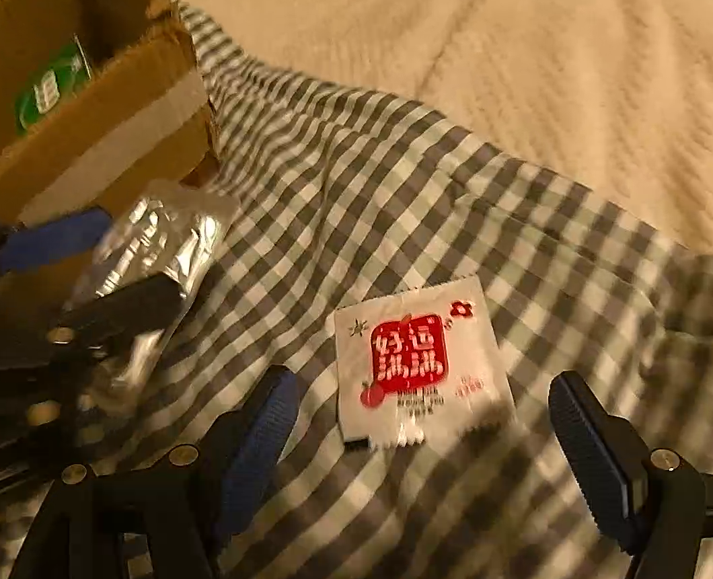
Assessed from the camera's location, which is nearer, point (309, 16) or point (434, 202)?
point (434, 202)

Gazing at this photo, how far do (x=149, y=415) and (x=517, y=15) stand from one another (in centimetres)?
34.4

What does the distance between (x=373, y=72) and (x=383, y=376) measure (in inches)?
8.84

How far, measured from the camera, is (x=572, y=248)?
0.503 ft

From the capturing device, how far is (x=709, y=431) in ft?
0.301

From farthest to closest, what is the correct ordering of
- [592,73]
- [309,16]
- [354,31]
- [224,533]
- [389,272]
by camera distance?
[309,16] → [354,31] → [592,73] → [389,272] → [224,533]

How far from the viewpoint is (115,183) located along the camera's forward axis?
20.0 centimetres

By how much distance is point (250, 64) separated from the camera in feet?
1.130

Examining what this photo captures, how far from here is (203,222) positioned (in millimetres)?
145

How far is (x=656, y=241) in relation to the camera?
14.0 cm

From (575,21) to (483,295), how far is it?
0.226m

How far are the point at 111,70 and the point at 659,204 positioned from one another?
27.4 centimetres

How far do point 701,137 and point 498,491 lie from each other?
217mm

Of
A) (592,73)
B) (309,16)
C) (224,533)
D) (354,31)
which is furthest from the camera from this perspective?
(309,16)

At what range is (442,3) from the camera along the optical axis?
0.924 ft

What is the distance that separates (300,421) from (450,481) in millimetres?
63

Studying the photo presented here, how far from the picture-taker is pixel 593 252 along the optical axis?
5.84 inches

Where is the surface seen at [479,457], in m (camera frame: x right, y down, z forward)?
(0.039, 0.057, 0.127)

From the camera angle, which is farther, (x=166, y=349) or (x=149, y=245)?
(x=166, y=349)

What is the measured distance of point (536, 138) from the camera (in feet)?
0.645

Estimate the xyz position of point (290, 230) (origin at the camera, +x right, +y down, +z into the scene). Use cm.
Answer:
(-3.5, -3.1, 21.6)

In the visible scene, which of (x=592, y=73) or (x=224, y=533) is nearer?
(x=224, y=533)

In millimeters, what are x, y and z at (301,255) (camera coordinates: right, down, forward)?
(-28, -17, 207)
